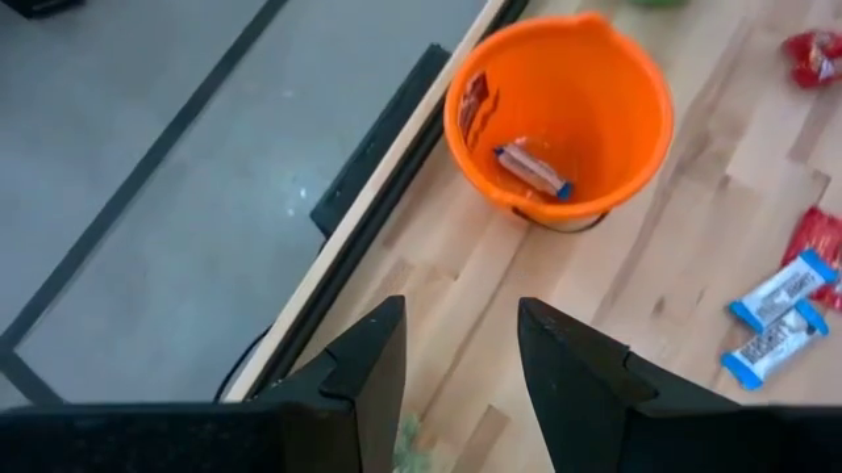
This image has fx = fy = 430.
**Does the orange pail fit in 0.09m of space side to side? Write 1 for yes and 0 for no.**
0

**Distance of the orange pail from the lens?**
It's about 0.413m away.

